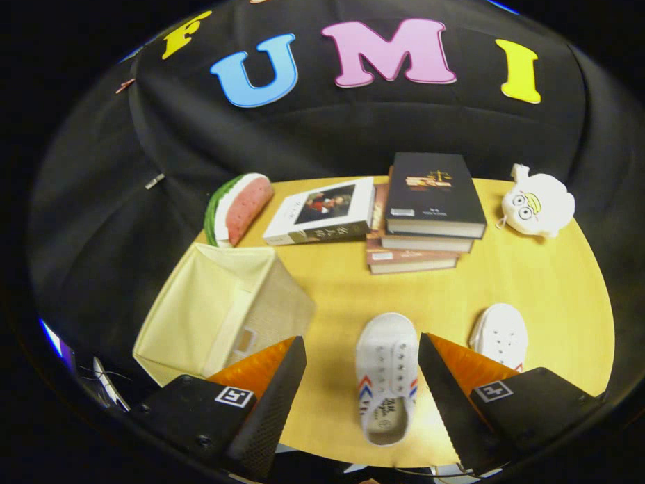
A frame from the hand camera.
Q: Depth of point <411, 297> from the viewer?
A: 35.6 centimeters
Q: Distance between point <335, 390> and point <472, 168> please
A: 81.5 centimeters
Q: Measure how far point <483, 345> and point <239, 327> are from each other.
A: 30.8 centimeters
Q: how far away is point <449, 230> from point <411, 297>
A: 14.5 centimeters
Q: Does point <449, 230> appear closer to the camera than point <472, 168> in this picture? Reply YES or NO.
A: YES
